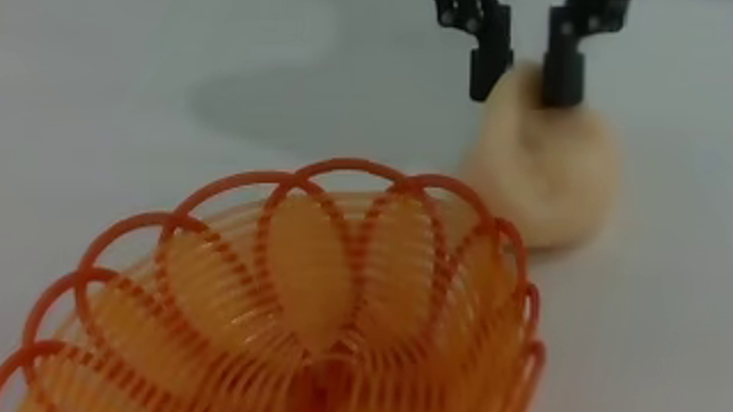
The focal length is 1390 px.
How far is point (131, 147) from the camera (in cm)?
52.6
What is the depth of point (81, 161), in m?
0.520
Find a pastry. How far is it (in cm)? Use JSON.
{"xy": [550, 165], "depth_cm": 43.4}
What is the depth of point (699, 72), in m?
0.551
